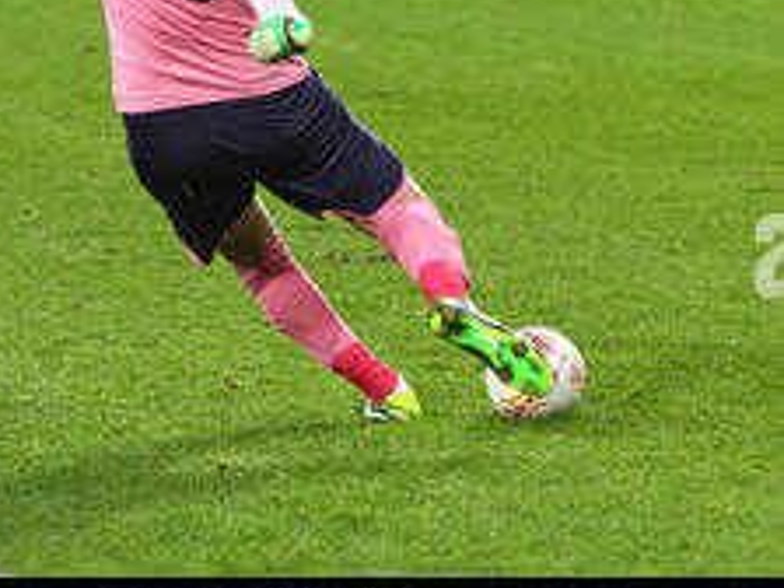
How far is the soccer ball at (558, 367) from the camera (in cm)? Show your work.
Opposite edges: (484, 374), (588, 374)
Real size ≈ 28.8 cm
Size in pixels = 588 − 484 = 104 px
Focal length ≈ 5240 px
Distance from the camera = focal length × real size ÷ size in pixels = 5240 × 28.8 ÷ 104 = 1451.1 cm
